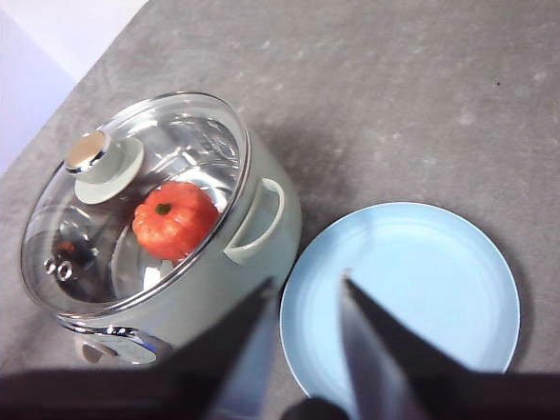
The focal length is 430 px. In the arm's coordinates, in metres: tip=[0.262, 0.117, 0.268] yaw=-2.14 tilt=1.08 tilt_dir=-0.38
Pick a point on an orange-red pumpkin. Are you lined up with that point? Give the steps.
Orange-red pumpkin: pixel (174, 220)
Going straight down, the gripper lands: below the picture
Gap right in the picture ≈ -0.182 m
Gap up in the picture ≈ 0.172 m
Picture right, in the arm's axes = (cos(yaw), sin(yaw)) = (cos(-2.14), sin(-2.14)) = (-0.539, -0.842)
Picture up, in the arm's axes = (-sin(yaw), cos(yaw)) = (0.842, -0.539)
Move = gap right * picture right + gap up * picture up = -0.182 * (-0.539, -0.842) + 0.172 * (0.842, -0.539) = (0.243, 0.061) m
New position = tip + move = (0.262, 0.117) + (0.243, 0.061) = (0.505, 0.178) m
Distance to move = sqrt(0.243^2 + 0.061^2) = 0.251 m
Lined up (within 0.02 m)? 0.251 >= 0.02, so no
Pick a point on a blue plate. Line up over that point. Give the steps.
Blue plate: pixel (401, 302)
Going straight down, the gripper lands: below the picture
Gap right in the picture ≈ 0.005 m
Gap up in the picture ≈ 0.110 m
Picture right, in the arm's axes = (cos(yaw), sin(yaw)) = (cos(-2.14), sin(-2.14)) = (-0.539, -0.842)
Picture up, in the arm's axes = (-sin(yaw), cos(yaw)) = (0.842, -0.539)
Move = gap right * picture right + gap up * picture up = 0.005 * (-0.539, -0.842) + 0.110 * (0.842, -0.539) = (0.090, -0.064) m
New position = tip + move = (0.262, 0.117) + (0.090, -0.064) = (0.352, 0.053) m
Distance to move = sqrt(0.090^2 + (-0.064)^2) = 0.110 m
Lined up before moving (within 0.02 m)? 0.110 >= 0.02, so no
